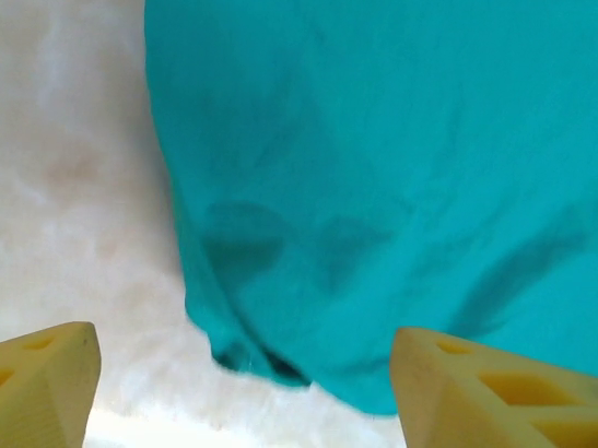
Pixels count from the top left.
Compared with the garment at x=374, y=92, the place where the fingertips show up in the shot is lower.
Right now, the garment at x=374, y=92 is 6.6 inches from the gripper tips.
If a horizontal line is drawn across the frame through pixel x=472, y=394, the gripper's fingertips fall above it.
